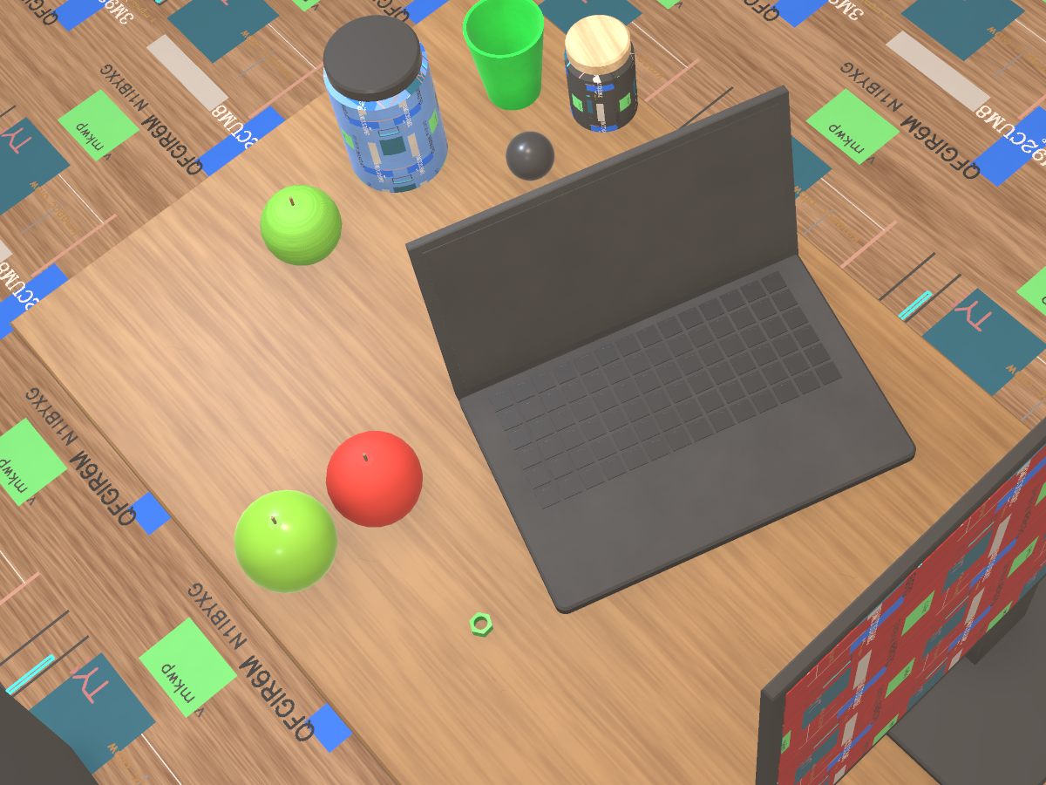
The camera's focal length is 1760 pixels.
### For this image, is point (978, 672) less than 3 ft away from the camera? Reply YES or NO.
NO

### How far is the cup at (505, 37) from where the picture was taken? Tell me briefly.
Roughly 5 ft.

### Compare the depth of point (55, 44) and the ball at (530, 155); which is closer to the camera? Tell me briefly.
Pretty sure it's the ball at (530, 155).

### Please tell me the depth of the jar at (601, 73) as seen from the camera. Tell me briefly.
Around 5 ft.

